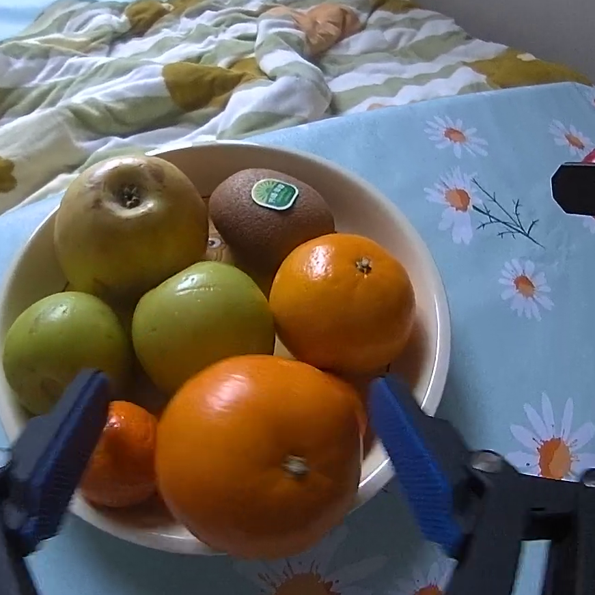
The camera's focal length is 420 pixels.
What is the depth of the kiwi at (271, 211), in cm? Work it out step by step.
True span ~ 4.7 cm
Endpoints: (231, 251), (302, 182)
Span in the image = sqrt((302 - 231)**2 + (251 - 182)**2) = 99 px
Distance = focal length * true span / span in the image = 420 * 4.7 / 99 = 19.9 cm
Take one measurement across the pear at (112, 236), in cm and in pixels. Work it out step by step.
True span ~ 6.8 cm
Endpoints: (63, 272), (190, 181)
Span in the image = sqrt((190 - 63)**2 + (272 - 181)**2) = 156 px
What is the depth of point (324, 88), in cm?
59.2
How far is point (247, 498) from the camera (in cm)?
8.7
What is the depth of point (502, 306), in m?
0.197
